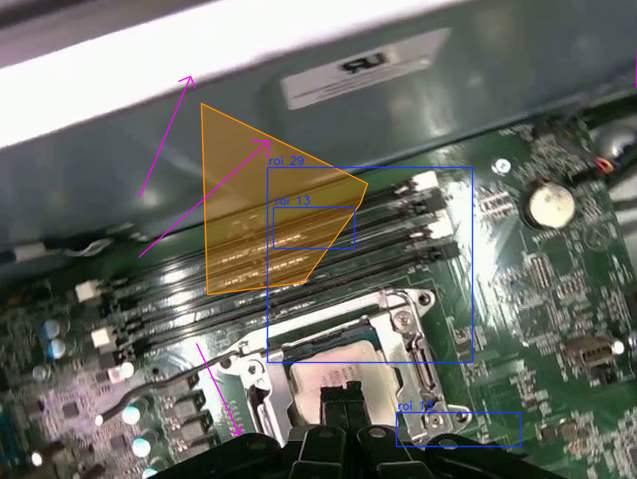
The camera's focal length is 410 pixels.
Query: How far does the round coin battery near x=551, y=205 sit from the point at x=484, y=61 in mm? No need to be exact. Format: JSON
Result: {"value_mm": 112}
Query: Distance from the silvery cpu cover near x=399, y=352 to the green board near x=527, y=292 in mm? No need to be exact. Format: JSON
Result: {"value_mm": 65}
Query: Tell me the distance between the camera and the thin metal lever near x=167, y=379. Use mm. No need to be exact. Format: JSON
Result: {"value_mm": 183}
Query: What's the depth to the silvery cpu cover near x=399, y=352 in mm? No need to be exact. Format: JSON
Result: {"value_mm": 178}
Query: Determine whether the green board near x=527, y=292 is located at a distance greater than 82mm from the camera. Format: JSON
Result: {"value": true}
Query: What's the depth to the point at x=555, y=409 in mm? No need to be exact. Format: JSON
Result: {"value_mm": 184}
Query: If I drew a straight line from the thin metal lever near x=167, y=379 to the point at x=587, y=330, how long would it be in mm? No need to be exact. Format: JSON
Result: {"value_mm": 193}
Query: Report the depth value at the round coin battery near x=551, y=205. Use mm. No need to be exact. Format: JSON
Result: {"value_mm": 179}
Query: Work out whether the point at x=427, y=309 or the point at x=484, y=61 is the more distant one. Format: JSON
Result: {"value": "point at x=427, y=309"}
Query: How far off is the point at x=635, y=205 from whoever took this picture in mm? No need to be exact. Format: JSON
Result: {"value_mm": 201}
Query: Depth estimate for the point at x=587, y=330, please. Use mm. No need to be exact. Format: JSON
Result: {"value_mm": 184}
